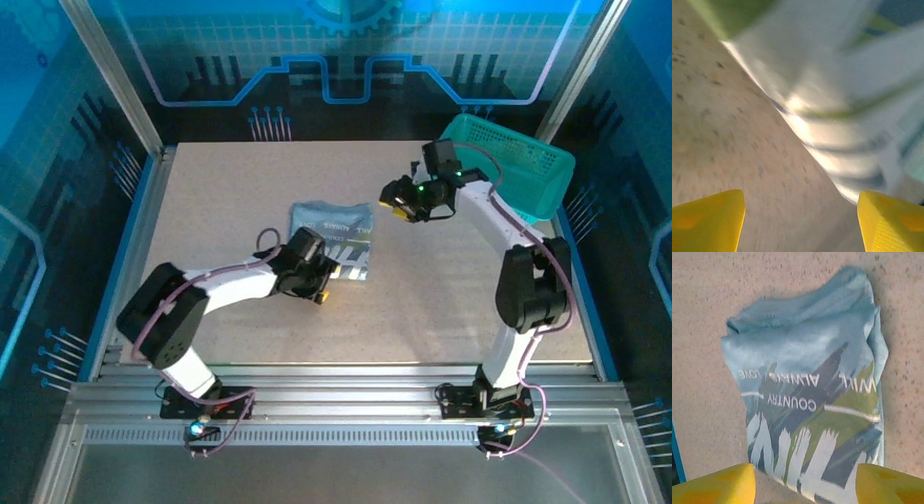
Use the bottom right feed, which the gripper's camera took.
1. What is the depth value of the t-shirt @ x=813, y=413? Give it in inches. No need to be exact. Say it as you would aloud.
ten inches
2. I want the depth gap: how far behind the point at x=764, y=336 is the point at x=743, y=405? Give it in inches. No need to be exact. Say it as you would aloud.
five inches
3. How much farther from the camera is the point at x=673, y=474 than the point at x=796, y=417? Give it in inches. No need to be exact. Say it as you would aloud.
eighteen inches
4. What's the distance between the point at x=796, y=417 and the t-shirt @ x=813, y=413? Give it in inches. No need to be exact. Say it as you would aloud.
one inch
5. Find out if the point at x=792, y=291 is farther than 5 inches from the camera
Reply YES or NO.
YES
6. I'm trying to figure out if the point at x=848, y=302 or the point at x=806, y=459 is closer to the camera. Which?
the point at x=848, y=302
7. If I drew a straight line from the point at x=673, y=474 to the point at x=764, y=336, how long would it be? Give it in inches. No need to be exact. Say it as you would aloud.
twenty-five inches
